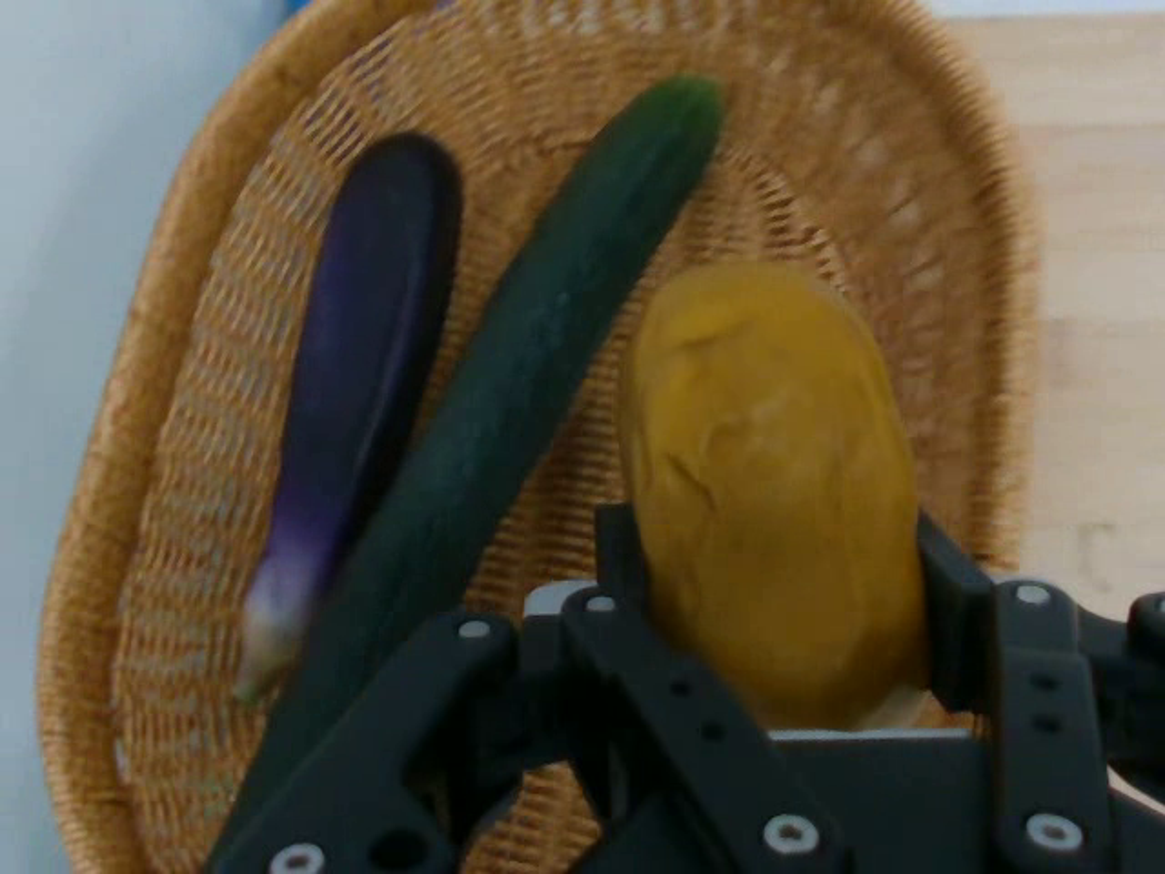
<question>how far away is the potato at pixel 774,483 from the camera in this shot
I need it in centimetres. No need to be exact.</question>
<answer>approx. 16 centimetres</answer>
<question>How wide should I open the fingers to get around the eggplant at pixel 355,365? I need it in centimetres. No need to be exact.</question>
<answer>approx. 4 centimetres</answer>
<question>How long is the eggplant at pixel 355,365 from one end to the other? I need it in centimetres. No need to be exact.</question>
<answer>approx. 19 centimetres</answer>
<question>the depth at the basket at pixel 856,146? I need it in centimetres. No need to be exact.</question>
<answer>approx. 37 centimetres</answer>
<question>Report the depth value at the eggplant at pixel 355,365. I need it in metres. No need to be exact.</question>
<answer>approx. 0.37 metres</answer>
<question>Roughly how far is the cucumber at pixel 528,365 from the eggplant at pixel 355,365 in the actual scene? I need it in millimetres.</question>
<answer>approx. 64 millimetres</answer>
